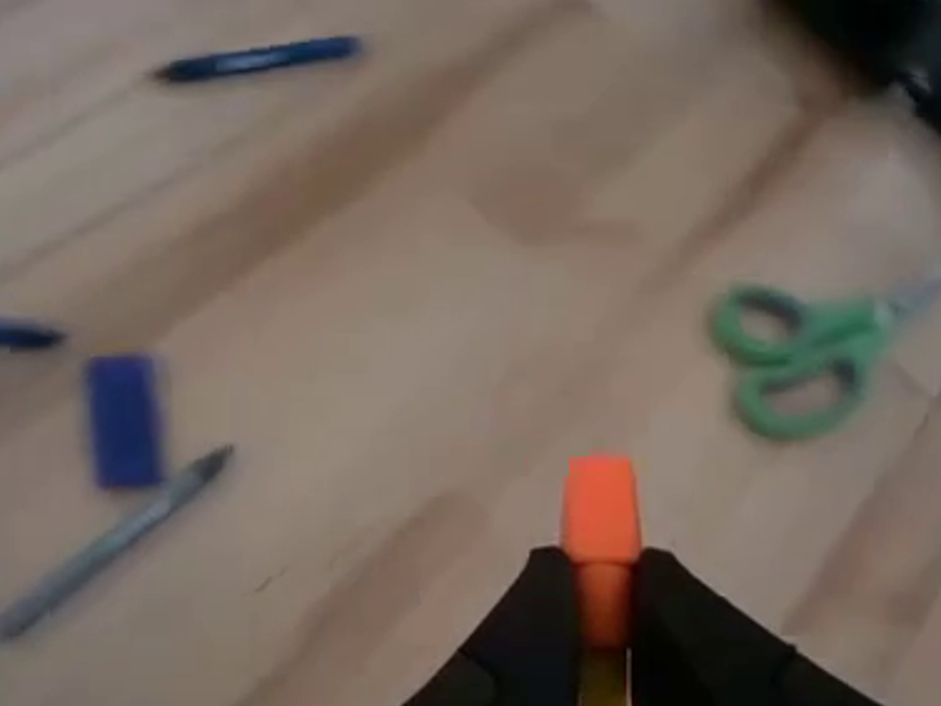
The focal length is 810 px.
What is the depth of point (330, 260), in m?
0.319
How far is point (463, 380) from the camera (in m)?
0.318
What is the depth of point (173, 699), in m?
0.248
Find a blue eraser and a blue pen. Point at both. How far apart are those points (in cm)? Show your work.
Blue eraser: at (121, 375), depth ~ 27.4 cm
Blue pen: at (325, 48), depth ~ 35.2 cm
Difference in the image plane ~ 15.9 cm
Depth difference = 35.2 - 27.4 = 7.8 cm
Straight-line distance = sqrt(difference in the image plane**2 + depth difference**2) = sqrt(15.9**2 + 7.8**2) = 17.7 cm
